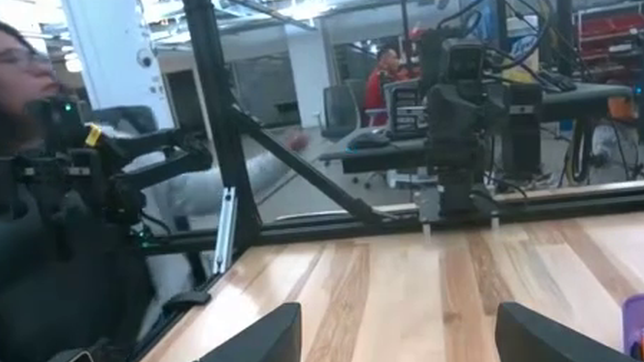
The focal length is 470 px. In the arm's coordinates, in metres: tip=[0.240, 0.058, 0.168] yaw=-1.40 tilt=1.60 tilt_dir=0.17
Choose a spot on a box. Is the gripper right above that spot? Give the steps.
Box: pixel (643, 331)
Spot straight below the gripper: below the image
Offset right in the image ≈ 0.213 m
Offset up in the image ≈ 0.249 m
Image right, in the arm's axes = (cos(yaw), sin(yaw)) = (cos(-1.40), sin(-1.40)) = (0.170, -0.985)
Image up, in the arm's axes = (-sin(yaw), cos(yaw)) = (0.985, 0.170)
Move = offset right × image right + offset up × image up = 0.213 × (0.170, -0.985) + 0.249 × (0.985, 0.170) = (0.281, -0.167) m
New position = tip + move = (0.240, 0.058) + (0.281, -0.167) = (0.521, -0.109) m
Length of the move = √(0.281² + (-0.167)²) = 0.327 m
Lined up (within 0.02 m)? 0.327 ≥ 0.02, so no
